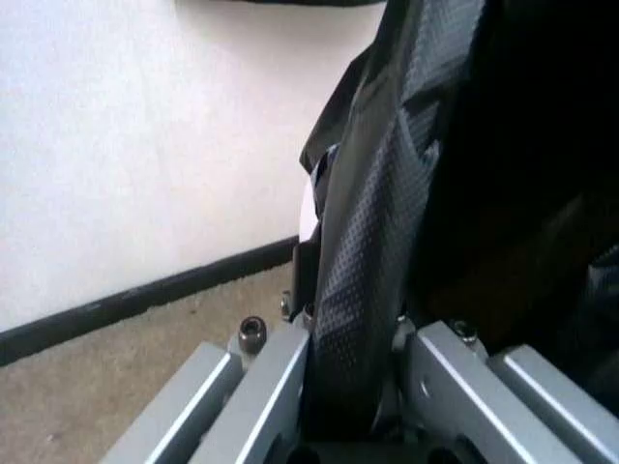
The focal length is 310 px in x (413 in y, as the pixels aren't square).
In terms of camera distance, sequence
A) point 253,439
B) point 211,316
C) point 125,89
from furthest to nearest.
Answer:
point 211,316, point 125,89, point 253,439

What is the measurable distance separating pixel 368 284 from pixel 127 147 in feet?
1.421

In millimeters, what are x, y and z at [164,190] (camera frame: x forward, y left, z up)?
(476, 215, 48)

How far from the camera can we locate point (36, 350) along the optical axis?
0.527m

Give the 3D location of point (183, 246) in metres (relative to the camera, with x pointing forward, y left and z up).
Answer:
(0.551, 0.217, -0.018)

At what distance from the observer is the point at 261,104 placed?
46.2cm

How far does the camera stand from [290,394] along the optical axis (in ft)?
0.256

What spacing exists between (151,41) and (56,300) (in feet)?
1.196

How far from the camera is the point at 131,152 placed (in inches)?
16.58

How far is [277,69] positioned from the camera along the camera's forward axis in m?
0.439

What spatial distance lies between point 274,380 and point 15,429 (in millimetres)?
618

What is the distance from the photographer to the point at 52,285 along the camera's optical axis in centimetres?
48.4

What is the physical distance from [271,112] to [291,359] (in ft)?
1.405

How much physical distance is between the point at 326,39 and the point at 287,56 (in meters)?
0.060

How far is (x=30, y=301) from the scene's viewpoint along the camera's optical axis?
48.3 cm

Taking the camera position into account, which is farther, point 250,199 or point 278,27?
point 250,199

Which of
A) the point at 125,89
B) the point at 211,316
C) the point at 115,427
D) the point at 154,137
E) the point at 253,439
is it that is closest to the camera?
the point at 253,439

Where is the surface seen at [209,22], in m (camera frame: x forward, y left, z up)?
(0.371, 0.115, 0.187)

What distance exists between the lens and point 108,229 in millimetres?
472

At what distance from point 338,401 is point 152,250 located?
520 millimetres

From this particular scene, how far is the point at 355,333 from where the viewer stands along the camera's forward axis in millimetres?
78

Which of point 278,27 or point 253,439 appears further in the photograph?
point 278,27

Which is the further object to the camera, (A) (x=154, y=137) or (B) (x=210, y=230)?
(B) (x=210, y=230)
